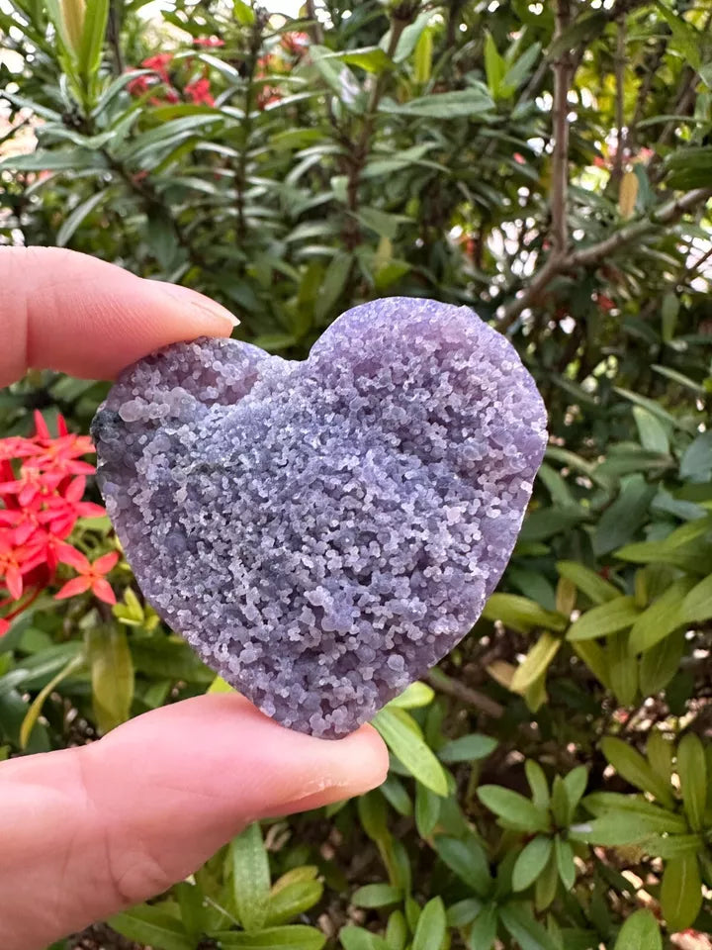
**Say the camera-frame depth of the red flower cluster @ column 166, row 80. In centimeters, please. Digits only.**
41.2

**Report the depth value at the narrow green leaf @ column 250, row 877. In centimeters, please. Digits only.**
30.5

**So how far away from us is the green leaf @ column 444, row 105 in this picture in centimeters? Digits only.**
35.7

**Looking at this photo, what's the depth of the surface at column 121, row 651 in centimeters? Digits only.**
31.8

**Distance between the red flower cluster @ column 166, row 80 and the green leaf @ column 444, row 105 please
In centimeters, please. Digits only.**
12.4

